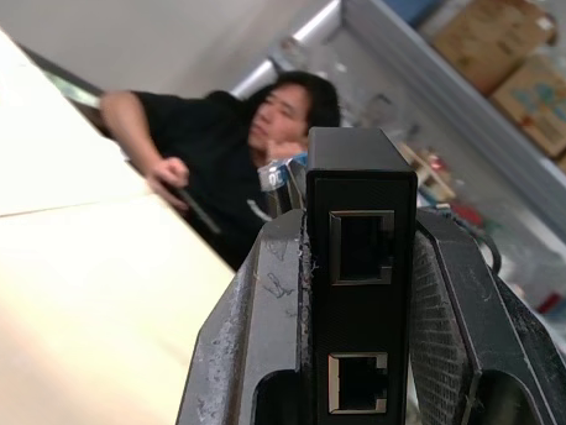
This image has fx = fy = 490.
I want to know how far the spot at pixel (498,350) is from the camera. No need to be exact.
Approx. 6 cm
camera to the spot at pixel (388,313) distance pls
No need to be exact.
Approx. 9 cm
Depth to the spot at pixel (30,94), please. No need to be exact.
Approx. 65 cm
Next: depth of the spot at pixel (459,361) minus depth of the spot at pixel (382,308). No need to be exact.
Approx. -3 cm
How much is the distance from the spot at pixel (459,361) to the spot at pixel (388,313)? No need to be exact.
Approx. 3 cm
